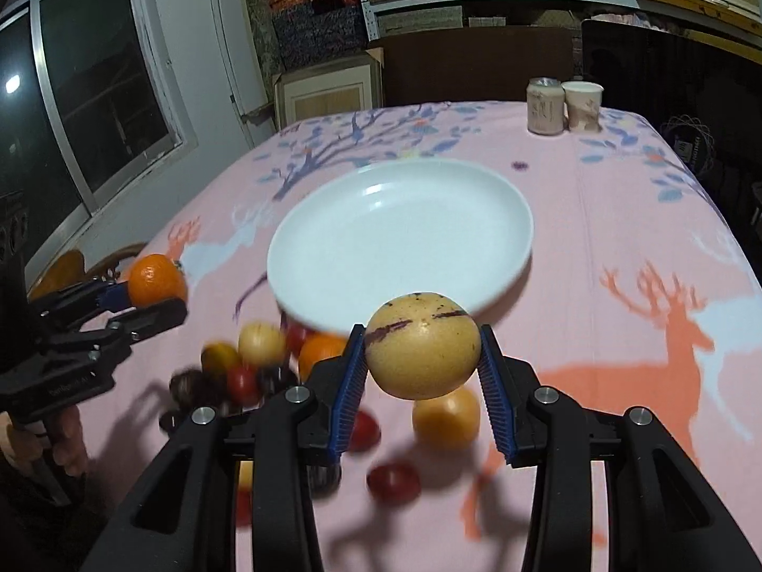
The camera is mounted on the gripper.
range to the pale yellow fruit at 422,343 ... 9.6 cm
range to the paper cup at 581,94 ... 44.1 cm
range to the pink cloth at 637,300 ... 23.0 cm
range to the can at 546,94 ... 45.5 cm
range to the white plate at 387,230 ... 34.5 cm
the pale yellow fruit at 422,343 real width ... 3.7 cm
